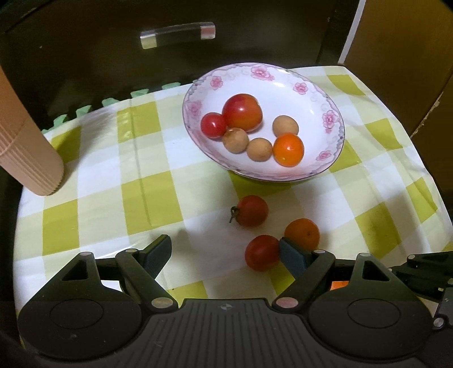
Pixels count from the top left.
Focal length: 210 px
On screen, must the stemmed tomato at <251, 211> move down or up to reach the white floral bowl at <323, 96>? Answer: up
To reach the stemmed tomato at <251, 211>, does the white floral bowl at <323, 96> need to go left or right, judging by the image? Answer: left
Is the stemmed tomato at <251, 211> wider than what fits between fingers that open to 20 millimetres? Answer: Yes
